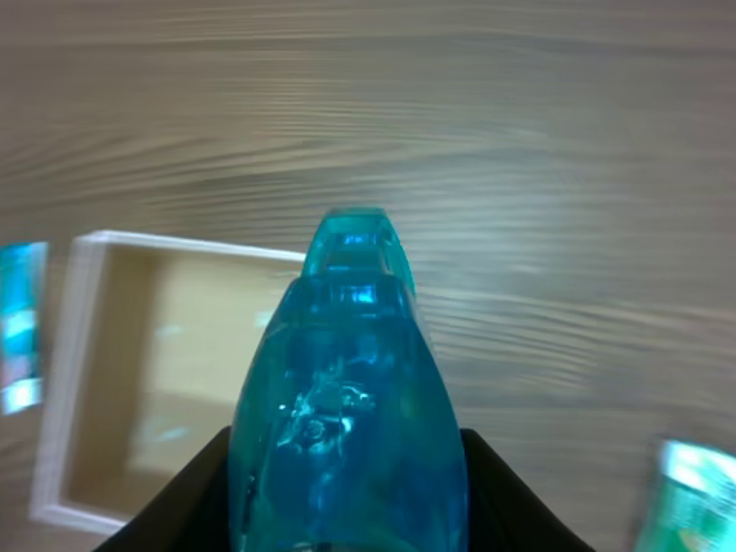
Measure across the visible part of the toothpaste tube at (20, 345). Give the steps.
Real size ≈ 15.0 cm
Edge pixels: (20, 244), (20, 410)
Size in the image = 410 - 244 = 166 px
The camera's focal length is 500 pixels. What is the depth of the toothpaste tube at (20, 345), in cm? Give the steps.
Distance from the camera = focal length × real size / size in the image = 500 × 15.0 / 166 = 45.2 cm
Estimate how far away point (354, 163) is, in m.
0.419
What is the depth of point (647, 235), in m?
0.377
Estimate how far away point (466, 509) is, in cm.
7.9
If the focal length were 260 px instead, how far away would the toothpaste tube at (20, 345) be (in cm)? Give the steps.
Distance from the camera = focal length × real size / size in the image = 260 × 15.0 / 166 = 23.5 cm
